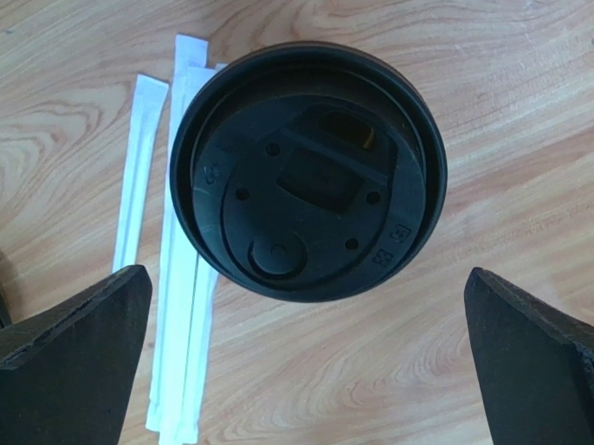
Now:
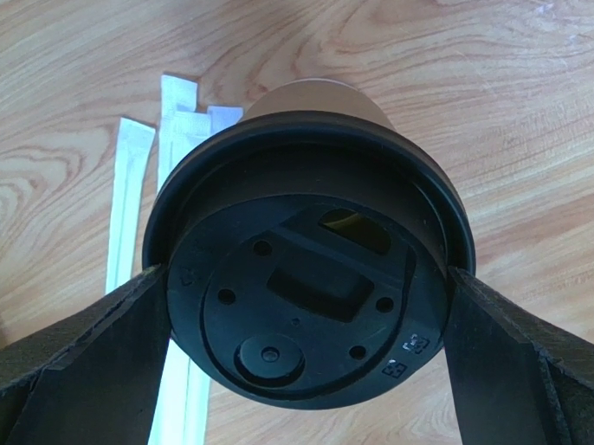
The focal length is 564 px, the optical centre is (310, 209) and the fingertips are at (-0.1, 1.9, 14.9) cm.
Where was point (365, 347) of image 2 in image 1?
[358, 239]
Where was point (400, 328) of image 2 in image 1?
[386, 219]
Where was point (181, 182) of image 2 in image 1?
[202, 103]
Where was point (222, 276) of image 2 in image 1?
[239, 176]
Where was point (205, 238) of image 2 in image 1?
[226, 139]
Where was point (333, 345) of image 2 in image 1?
[331, 238]
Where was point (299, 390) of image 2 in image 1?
[302, 282]
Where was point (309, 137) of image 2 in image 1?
[308, 60]
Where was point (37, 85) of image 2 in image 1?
[64, 44]
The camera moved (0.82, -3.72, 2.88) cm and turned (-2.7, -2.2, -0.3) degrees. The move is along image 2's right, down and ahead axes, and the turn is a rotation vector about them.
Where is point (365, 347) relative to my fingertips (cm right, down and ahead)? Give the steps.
In image 1: (358, 239)
Lens distortion: small
Corrected for the turn = (358, 239) rotated by (2.7, 2.2, 0.3) degrees = (380, 213)
Parallax in y = 213 - 347 = -134 px
Pixels from centre = 213 - 209 = 4 px
Depth = (focal length × move down - pixels from centre × move ahead) / parallax = (564 × (-3.72) - 4 × 2.88) / (-134) = (-2098.08 - 11.52) / (-134) = -2109.6 / (-134) = 15.7 cm
Right of the camera = (x - centre x) × depth / focal length = (365 - 310) × 15.7 / 564 = 1.5 cm
Down from the camera = (y - centre y) × depth / focal length = (347 - 209) × 15.7 / 564 = 3.8 cm
Offset = (right, down, depth) - fingertips = (1.5, 3.8, 15.7) - (-0.1, 1.9, 14.9) = (1.6, 1.9, 0.8) cm
Would closing now pinch that exact spot? no
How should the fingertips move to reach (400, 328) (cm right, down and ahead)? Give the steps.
In image 1: (386, 219)
Lens distortion: small
Corrected for the turn = (386, 219) rotated by (2.7, 2.2, 0.3) degrees = (408, 193)
Parallax in y = 193 - 328 = -135 px
Pixels from centre = 193 - 209 = -16 px
Depth = (focal length × move down - pixels from centre × move ahead) / parallax = (564 × (-3.72) - (-16) × 2.88) / (-135) = (-2098.08 - (-46.08)) / (-135) = -2052 / (-135) = 15.2 cm
Right of the camera = (x - centre x) × depth / focal length = (400 - 310) × 15.2 / 564 = 2.4 cm
Down from the camera = (y - centre y) × depth / focal length = (328 - 209) × 15.2 / 564 = 3.2 cm
Offset = (right, down, depth) - fingertips = (2.4, 3.2, 15.2) - (-0.1, 1.9, 14.9) = (2.5, 1.3, 0.3) cm
Would closing now pinch that exact spot? maybe
